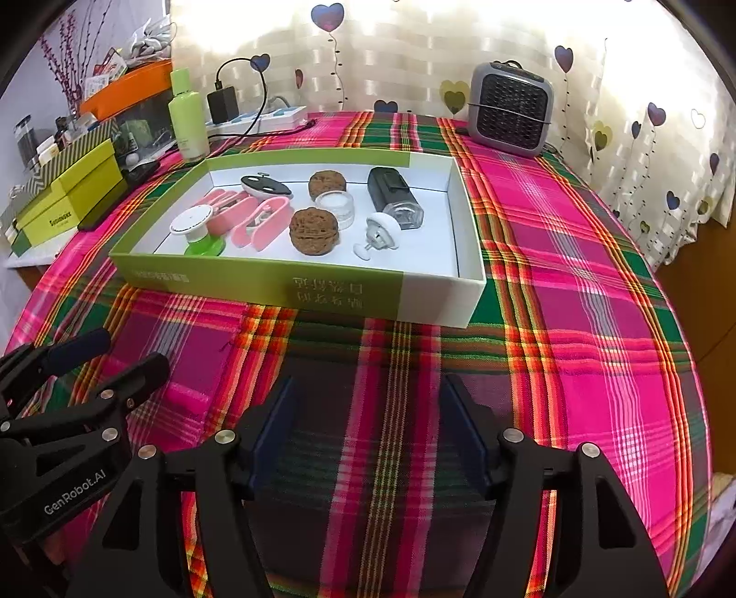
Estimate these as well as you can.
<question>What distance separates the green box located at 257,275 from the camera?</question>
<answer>13.0 cm</answer>
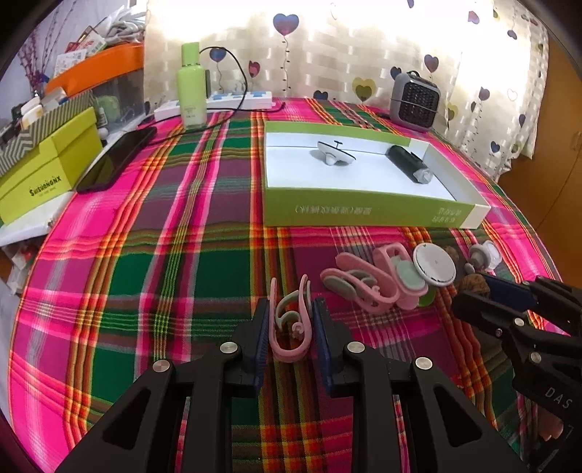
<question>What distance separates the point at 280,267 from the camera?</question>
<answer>14.8 cm</answer>
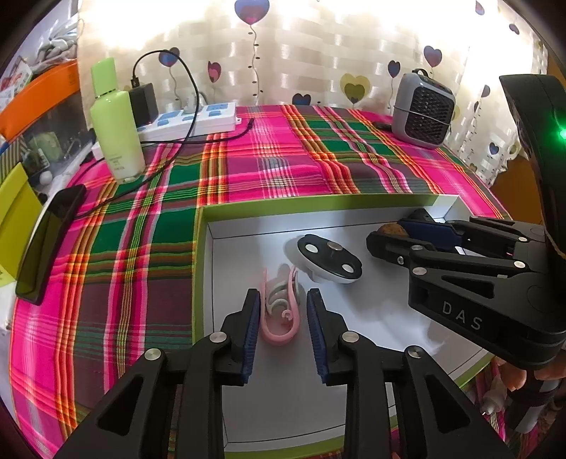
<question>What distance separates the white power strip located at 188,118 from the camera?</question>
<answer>26.0 cm</answer>
